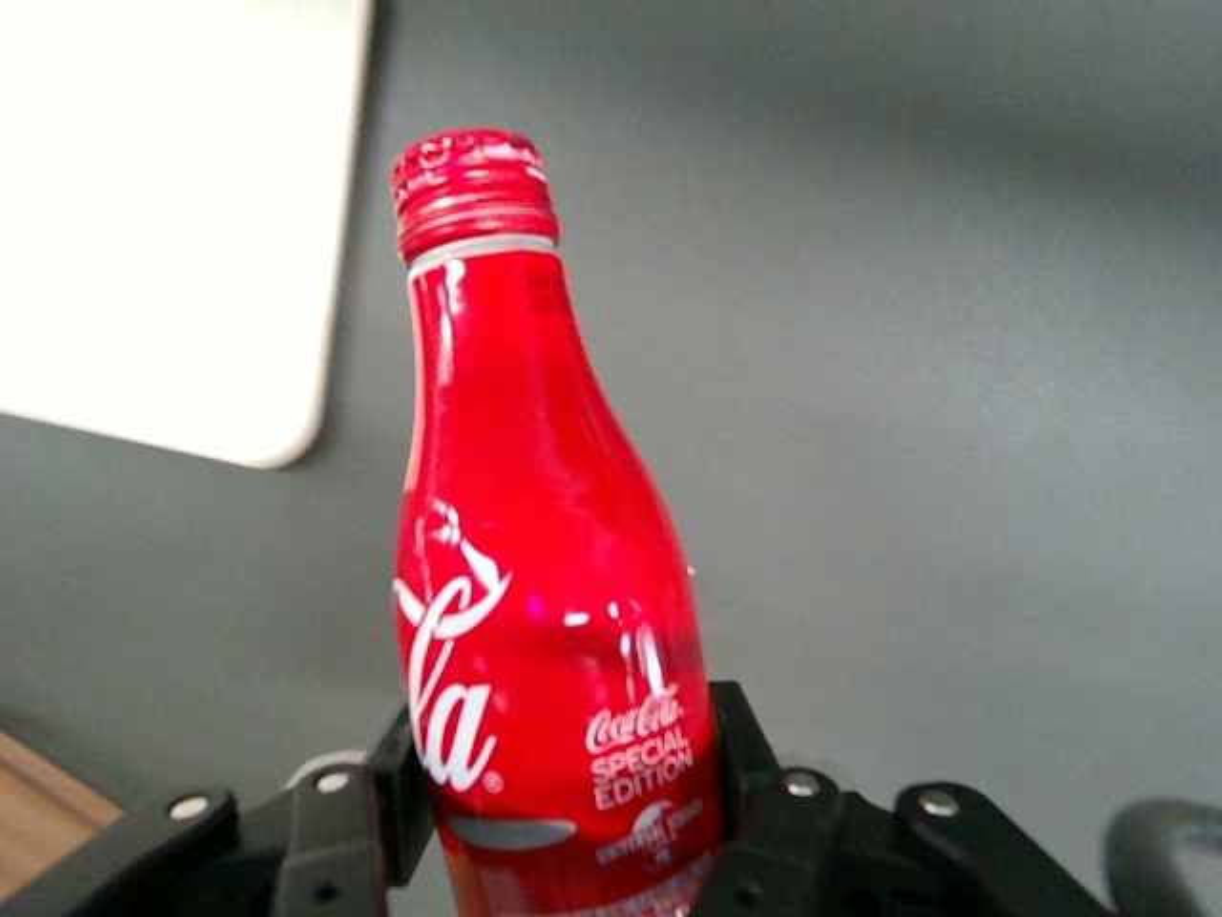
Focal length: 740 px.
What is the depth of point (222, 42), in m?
0.36
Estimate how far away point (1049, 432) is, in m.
0.36
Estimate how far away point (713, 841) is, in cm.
12.4
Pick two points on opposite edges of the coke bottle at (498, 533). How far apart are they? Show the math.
True span ~ 4.6 cm
Edges: (399, 548), (665, 509)
Span in the image = sqrt((665 - 399)**2 + (548 - 509)**2) = 269 px
